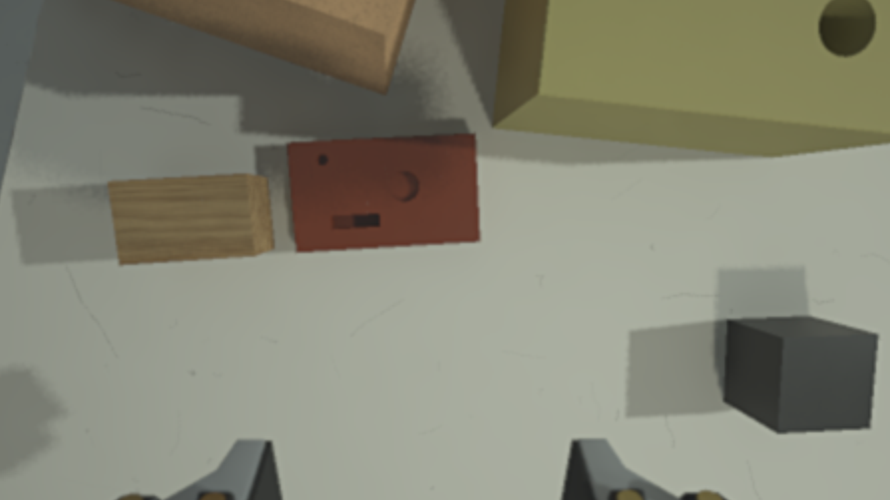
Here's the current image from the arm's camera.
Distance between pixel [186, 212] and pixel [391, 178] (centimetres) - 8.0cm
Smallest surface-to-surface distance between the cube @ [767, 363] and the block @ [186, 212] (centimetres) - 20.6cm
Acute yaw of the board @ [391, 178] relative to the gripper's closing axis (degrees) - 3°
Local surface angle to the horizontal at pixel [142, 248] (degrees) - 0°
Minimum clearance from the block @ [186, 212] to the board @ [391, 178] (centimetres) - 1.0cm
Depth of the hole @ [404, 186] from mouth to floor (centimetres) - 0.3cm
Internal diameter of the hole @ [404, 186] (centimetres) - 1.3cm
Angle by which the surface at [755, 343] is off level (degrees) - 90°
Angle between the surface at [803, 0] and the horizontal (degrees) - 0°
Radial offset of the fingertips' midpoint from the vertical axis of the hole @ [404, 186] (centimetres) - 6.7cm
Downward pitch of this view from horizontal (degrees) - 83°
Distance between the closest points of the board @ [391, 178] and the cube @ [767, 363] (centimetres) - 12.2cm
